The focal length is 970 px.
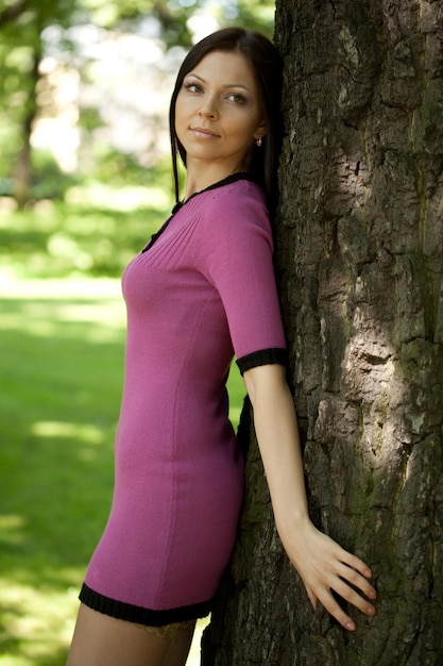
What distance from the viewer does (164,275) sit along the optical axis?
216 centimetres

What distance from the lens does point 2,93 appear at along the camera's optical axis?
20672mm

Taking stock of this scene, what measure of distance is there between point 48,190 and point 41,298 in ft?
58.5

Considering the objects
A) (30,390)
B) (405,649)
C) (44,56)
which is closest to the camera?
(405,649)

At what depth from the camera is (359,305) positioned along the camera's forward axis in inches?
79.4

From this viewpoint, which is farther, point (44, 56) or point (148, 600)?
point (44, 56)

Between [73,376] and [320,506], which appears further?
[73,376]

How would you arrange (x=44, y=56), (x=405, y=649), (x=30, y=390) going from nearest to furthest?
(x=405, y=649), (x=30, y=390), (x=44, y=56)

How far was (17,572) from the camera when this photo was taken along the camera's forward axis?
15.8 ft

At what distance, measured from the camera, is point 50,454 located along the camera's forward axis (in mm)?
6879

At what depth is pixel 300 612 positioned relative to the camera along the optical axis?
6.93 feet

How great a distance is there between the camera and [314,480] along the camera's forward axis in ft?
6.79

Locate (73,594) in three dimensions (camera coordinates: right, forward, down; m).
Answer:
(-0.69, 4.55, 1.22)

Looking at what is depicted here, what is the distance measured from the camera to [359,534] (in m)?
1.99

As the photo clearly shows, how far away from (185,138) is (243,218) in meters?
0.36

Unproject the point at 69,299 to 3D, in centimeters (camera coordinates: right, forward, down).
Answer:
(-238, 1520, -52)

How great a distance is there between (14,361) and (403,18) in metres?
8.51

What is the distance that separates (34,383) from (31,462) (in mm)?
2505

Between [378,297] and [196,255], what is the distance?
1.33 feet

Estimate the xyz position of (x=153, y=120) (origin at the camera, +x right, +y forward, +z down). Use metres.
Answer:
(-2.00, 28.53, -6.24)

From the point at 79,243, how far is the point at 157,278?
56.4 ft

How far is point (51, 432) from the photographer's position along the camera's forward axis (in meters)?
7.46
